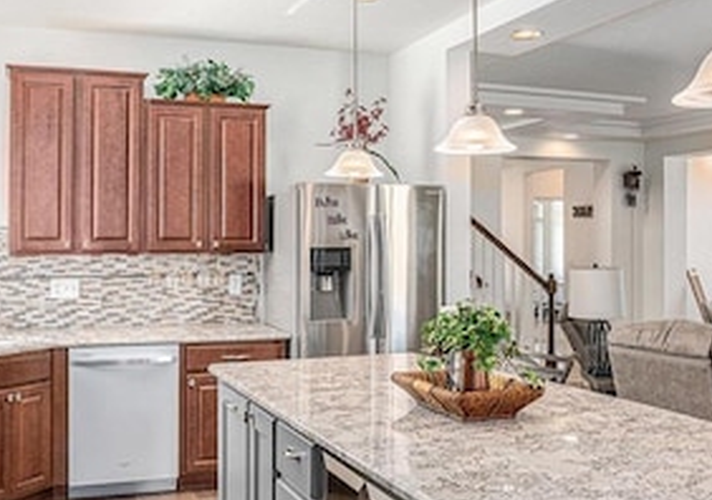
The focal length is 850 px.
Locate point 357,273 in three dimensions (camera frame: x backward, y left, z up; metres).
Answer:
(-4.65, 0.00, -0.13)

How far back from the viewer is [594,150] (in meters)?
9.22

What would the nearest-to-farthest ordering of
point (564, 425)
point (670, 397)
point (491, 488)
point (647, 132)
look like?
point (491, 488) → point (564, 425) → point (670, 397) → point (647, 132)

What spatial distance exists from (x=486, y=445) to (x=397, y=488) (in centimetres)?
42

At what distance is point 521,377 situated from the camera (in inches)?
99.2

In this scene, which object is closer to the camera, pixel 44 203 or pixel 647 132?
pixel 44 203

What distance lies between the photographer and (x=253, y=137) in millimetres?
4903

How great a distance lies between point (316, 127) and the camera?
545 centimetres

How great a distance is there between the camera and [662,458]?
2044mm

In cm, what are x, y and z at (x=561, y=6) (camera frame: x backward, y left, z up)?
(-397, -93, 111)

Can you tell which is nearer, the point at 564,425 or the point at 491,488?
the point at 491,488

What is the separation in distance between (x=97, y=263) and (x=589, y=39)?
342 cm

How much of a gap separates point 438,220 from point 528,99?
2971 millimetres

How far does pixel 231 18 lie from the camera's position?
4.69 meters

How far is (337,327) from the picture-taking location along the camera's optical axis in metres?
4.61

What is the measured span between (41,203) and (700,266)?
7.03 meters

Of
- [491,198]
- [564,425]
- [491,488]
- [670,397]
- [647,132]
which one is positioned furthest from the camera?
[647,132]

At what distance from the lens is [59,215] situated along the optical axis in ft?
14.6

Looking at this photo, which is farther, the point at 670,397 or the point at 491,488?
the point at 670,397

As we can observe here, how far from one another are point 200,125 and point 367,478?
3162 millimetres

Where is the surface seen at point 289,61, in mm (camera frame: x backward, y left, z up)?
(-5401, 433, 1189)

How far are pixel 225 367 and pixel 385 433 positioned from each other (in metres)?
1.21

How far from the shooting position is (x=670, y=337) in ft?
12.8
